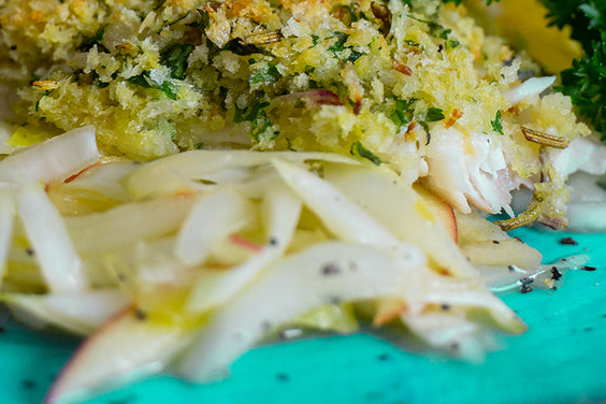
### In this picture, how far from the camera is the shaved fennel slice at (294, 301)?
That's 23.3 cm.

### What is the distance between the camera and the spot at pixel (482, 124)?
26.4 cm from the camera.

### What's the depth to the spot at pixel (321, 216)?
24.3 cm.

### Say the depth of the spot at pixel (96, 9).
The spot at pixel (96, 9) sits about 27.5 cm away.

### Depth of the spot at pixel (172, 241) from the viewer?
Roughly 24.4 cm.

